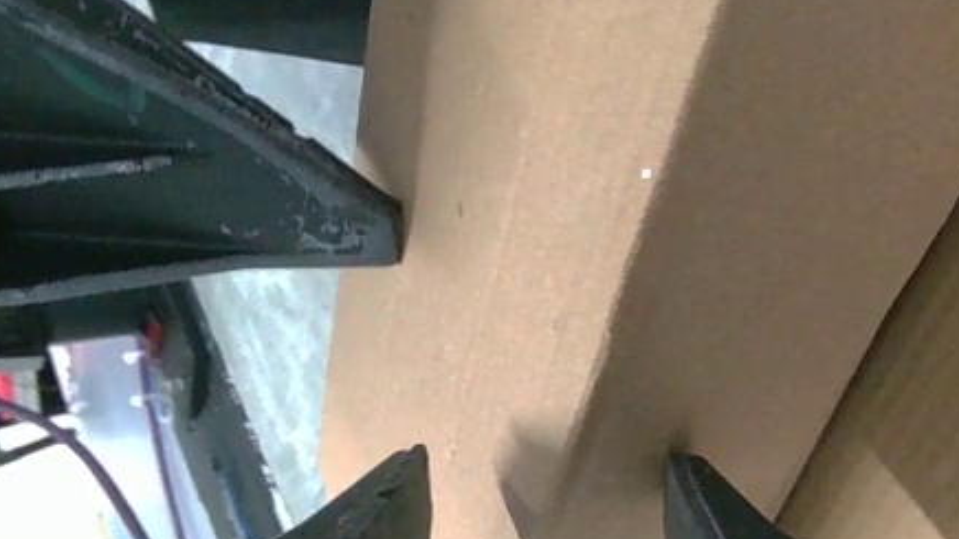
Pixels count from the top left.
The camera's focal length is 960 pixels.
does the gripper need to shift left to line up with the box at (707, 23)
nope
Distance the end effector must still advance to draw even with the box at (707, 23)?
1.1cm
